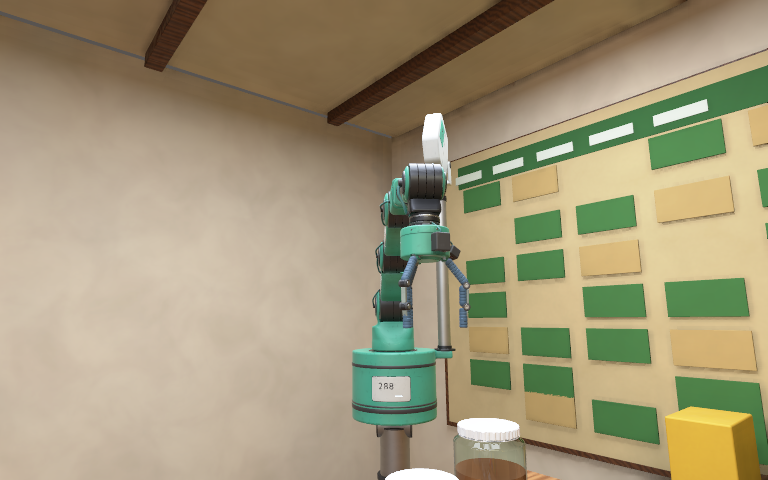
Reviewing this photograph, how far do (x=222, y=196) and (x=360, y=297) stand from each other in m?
1.36

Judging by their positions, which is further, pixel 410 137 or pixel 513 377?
pixel 410 137

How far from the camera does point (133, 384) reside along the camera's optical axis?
261.7 cm

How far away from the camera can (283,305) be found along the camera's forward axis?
3.29m

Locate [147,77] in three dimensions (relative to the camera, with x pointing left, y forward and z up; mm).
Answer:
(1519, 2897, 1044)

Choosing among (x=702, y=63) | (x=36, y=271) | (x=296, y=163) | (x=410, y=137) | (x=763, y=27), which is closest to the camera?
(x=763, y=27)

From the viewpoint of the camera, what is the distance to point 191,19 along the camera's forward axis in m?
2.29

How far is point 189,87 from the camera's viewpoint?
10.046 feet

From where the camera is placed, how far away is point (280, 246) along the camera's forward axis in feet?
10.94

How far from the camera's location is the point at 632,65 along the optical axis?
8.216ft

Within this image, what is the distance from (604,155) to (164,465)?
3119 mm

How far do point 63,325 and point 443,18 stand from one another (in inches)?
104.26

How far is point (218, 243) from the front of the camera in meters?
3.04

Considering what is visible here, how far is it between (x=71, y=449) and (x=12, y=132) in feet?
5.65

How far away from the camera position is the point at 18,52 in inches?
97.68

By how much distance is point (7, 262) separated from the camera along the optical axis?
7.648 feet

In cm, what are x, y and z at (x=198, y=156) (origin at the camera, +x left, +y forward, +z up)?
(125.0, 303.8, 56.3)

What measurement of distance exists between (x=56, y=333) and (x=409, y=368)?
199.4 centimetres

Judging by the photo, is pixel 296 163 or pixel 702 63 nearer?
pixel 702 63

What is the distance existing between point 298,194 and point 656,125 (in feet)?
7.83

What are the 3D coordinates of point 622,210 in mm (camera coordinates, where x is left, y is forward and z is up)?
(-1282, 2424, 159)

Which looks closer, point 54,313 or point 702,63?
point 702,63

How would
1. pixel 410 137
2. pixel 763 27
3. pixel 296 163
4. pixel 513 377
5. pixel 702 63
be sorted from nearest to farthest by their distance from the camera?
pixel 763 27 < pixel 702 63 < pixel 513 377 < pixel 296 163 < pixel 410 137
